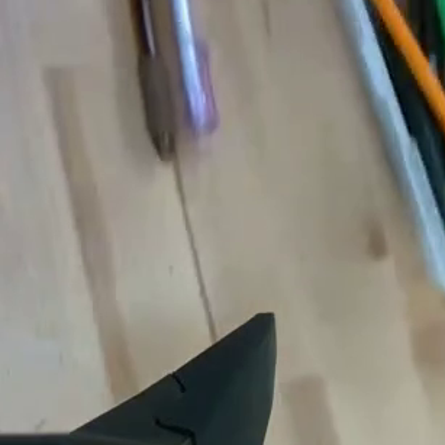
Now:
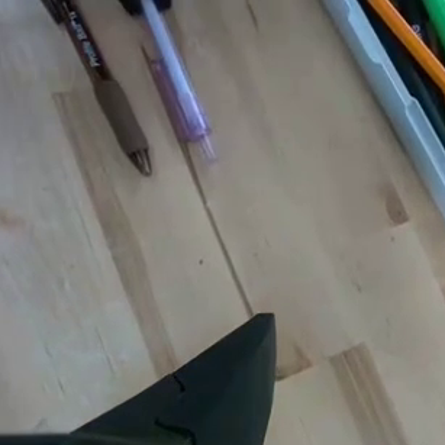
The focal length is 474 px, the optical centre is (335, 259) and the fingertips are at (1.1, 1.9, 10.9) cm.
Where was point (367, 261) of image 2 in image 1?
[338, 292]
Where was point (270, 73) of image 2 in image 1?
[274, 80]
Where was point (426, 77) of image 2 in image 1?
[433, 115]
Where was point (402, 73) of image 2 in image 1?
[404, 104]
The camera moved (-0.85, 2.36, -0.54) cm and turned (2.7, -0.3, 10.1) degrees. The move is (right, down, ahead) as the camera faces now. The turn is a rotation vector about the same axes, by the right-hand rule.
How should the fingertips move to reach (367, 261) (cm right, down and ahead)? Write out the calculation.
Same point in image 1: (338, 292)
Lens distortion: small
Corrected for the turn = (338, 292) rotated by (-2.7, 0.3, -10.1) degrees = (348, 313)
Parallax in y = 313 - 261 = 52 px
Pixels from centre = 313 - 259 = 54 px
Depth = (focal length * move down - pixels from centre * move ahead) / parallax = (474 * 2.36 - 54 * (-0.54)) / 52 = (1118.64 - (-29.16)) / 52 = 1147.8 / 52 = 22.1 cm
Right of the camera = (x - centre x) * depth / focal length = (367 - 335) * 22.1 / 474 = 1.5 cm
Down from the camera = (y - centre y) * depth / focal length = (261 - 259) * 22.1 / 474 = 0.1 cm
Offset = (right, down, depth) - fingertips = (1.5, 0.1, 22.1) - (1.1, 1.9, 10.9) = (0.4, -1.8, 11.2) cm
Between the fingers? no
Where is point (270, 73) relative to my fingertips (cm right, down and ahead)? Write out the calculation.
Same point in image 1: (274, 80)
Lens distortion: small
Corrected for the turn = (274, 80) rotated by (-2.7, 0.3, -10.1) degrees = (249, 118)
Parallax in y = 118 - 73 = 45 px
Pixels from centre = 118 - 259 = -141 px
Depth = (focal length * move down - pixels from centre * move ahead) / parallax = (474 * 2.36 - (-141) * (-0.54)) / 45 = (1118.64 - 76.14) / 45 = 1042.5 / 45 = 23.2 cm
Right of the camera = (x - centre x) * depth / focal length = (270 - 335) * 23.2 / 474 = -3.2 cm
Down from the camera = (y - centre y) * depth / focal length = (73 - 259) * 23.2 / 474 = -9.1 cm
Offset = (right, down, depth) - fingertips = (-3.2, -9.1, 23.2) - (1.1, 1.9, 10.9) = (-4.3, -11.0, 12.3) cm
Between the fingers? no
